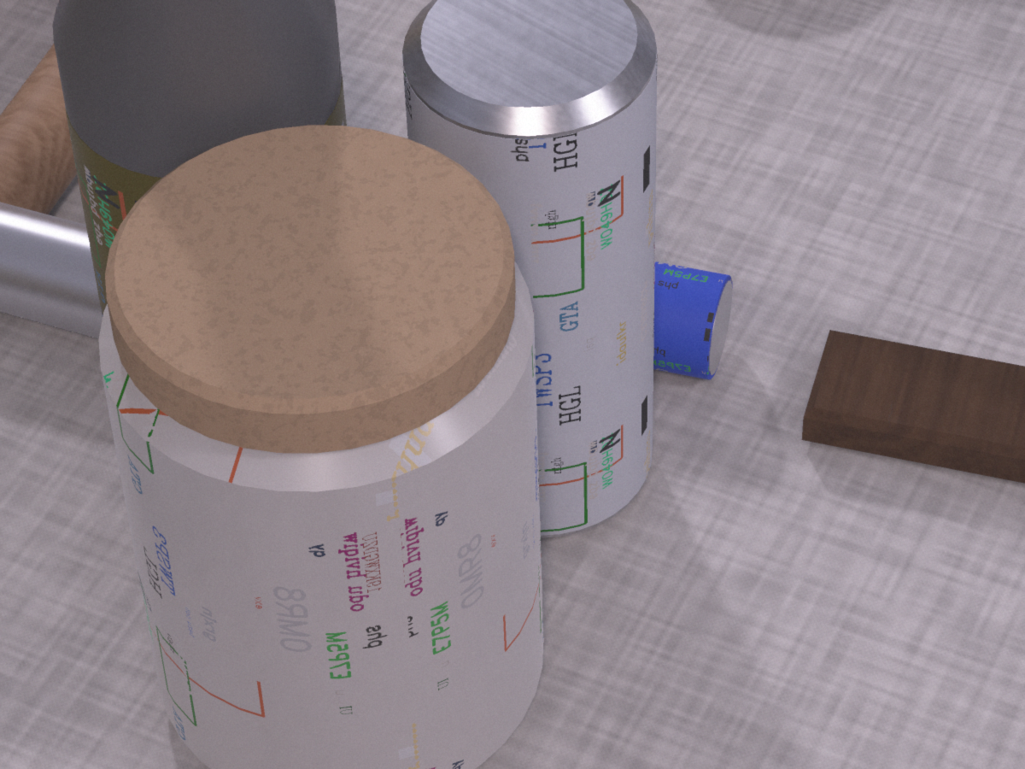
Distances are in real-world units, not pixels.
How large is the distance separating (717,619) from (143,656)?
131 mm

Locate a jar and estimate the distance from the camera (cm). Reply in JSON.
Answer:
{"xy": [329, 452], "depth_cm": 57.4}

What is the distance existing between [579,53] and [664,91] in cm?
19.5

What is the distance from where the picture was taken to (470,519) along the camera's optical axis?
1.965ft

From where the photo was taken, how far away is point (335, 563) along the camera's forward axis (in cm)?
59.0

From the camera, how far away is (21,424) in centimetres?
73.8

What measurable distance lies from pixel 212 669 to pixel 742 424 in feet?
0.543

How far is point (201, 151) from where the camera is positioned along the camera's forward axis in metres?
0.624

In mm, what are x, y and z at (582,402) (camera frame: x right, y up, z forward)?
(15, -4, 673)

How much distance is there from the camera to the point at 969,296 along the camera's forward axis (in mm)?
760

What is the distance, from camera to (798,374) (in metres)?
0.743

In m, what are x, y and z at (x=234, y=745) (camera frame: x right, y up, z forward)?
(-0.059, -0.077, 0.644)

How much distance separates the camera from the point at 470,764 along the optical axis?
655 millimetres

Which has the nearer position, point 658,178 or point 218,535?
point 218,535

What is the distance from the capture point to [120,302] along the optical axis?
0.582 m

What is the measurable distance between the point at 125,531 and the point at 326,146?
14.3 centimetres

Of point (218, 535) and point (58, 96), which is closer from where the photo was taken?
point (218, 535)

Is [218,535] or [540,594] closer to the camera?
[218,535]
